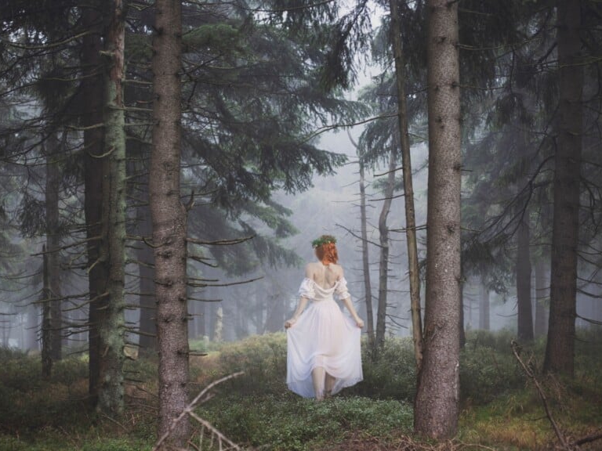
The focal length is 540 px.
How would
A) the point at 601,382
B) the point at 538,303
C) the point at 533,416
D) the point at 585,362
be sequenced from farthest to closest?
the point at 538,303, the point at 585,362, the point at 601,382, the point at 533,416

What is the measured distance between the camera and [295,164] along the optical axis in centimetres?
1338

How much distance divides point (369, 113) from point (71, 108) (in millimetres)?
7977

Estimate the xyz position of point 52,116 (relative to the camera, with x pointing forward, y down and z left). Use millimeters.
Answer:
(9227, -1870, 4242)

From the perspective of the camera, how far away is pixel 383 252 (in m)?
16.0

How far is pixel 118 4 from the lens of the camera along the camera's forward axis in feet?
24.4

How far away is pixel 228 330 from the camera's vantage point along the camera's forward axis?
63253 millimetres

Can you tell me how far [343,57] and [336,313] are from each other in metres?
4.48

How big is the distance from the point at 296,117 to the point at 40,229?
6634 millimetres

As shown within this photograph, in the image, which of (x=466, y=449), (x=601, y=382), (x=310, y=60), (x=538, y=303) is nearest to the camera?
(x=466, y=449)

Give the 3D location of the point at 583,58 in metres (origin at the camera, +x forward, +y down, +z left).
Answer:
(9.07, -2.79, -4.72)

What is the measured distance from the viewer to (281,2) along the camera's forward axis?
8896 mm

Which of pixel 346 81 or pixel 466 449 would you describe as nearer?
pixel 466 449

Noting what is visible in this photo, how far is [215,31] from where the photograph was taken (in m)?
7.96

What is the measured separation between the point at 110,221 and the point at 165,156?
2462mm

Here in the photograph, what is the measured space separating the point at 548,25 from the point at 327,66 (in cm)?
466

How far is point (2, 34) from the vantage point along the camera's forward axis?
821cm

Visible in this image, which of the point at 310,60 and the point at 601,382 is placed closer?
the point at 601,382

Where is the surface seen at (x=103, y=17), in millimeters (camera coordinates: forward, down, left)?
(9109, -3510, 3338)

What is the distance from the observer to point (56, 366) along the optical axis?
12.9m

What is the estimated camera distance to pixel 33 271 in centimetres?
2947

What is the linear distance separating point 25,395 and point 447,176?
8.12 meters

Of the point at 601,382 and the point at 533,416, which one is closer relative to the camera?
the point at 533,416
